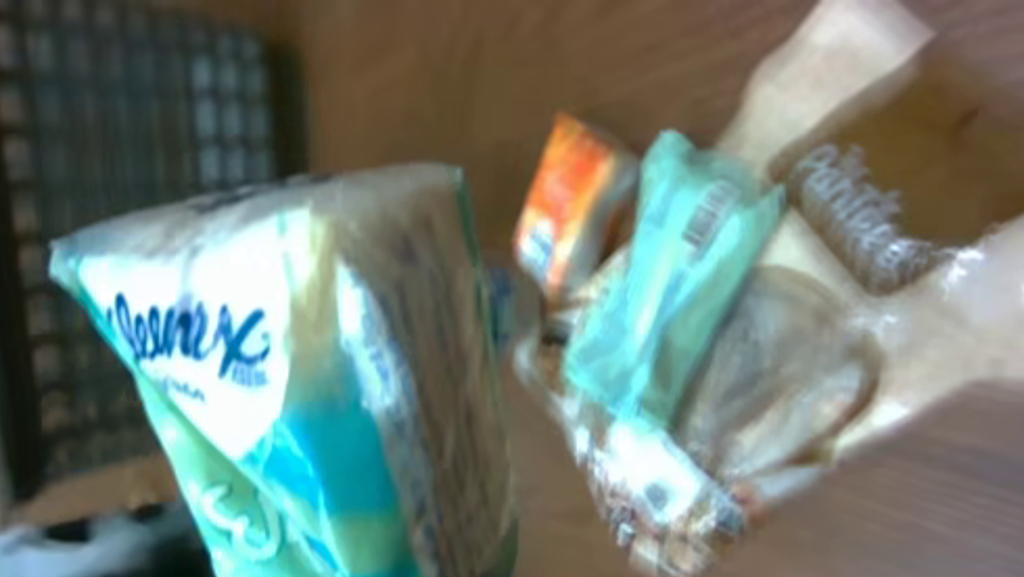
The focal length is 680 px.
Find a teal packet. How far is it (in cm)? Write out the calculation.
Pixel: (709, 216)
Opposite edges: (603, 406), (727, 157)
Size in pixels = sqrt((727 - 603)**2 + (406 - 157)**2) = 278 px
Actual size ~ 12.3 cm
Depth = focal length * actual size / size in pixels = 680 * 12.3 / 278 = 30.1 cm
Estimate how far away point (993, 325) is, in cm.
22.4
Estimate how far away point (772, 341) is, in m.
0.270
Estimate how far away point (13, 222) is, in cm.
46.1
